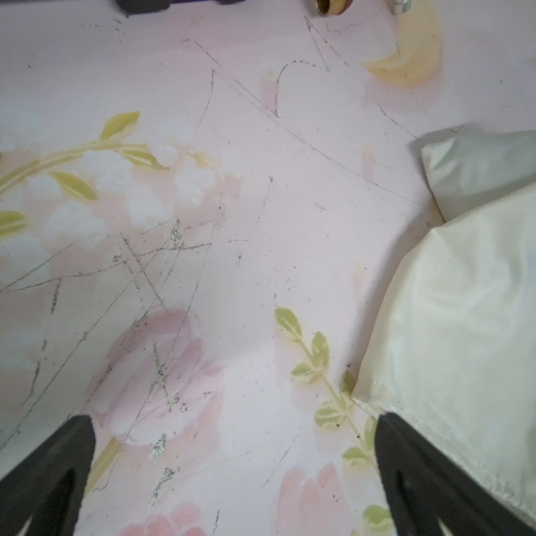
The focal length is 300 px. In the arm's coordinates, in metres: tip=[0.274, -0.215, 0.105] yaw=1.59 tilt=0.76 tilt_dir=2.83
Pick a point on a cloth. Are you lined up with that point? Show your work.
Cloth: pixel (485, 324)
Spot straight below the gripper: (188, 388)
Offset right in the picture ≈ 0.266 m
Offset up in the picture ≈ 0.038 m
Picture right, in the arm's axes = (cos(yaw), sin(yaw)) = (cos(1.59), sin(1.59)) = (-0.019, 1.000)
Picture up, in the arm's axes = (-sin(yaw), cos(yaw)) = (-1.000, -0.019)
Move = offset right × picture right + offset up × picture up = 0.266 × (-0.019, 1.000) + 0.038 × (-1.000, -0.019) = (-0.043, 0.265) m
Goal = tip + move = (0.274, -0.215) + (-0.043, 0.265) = (0.231, 0.050) m
Distance to move = √((-0.043)² + 0.265²) = 0.268 m
Lined up (within 0.02 m)? 0.268 ≥ 0.02, so no
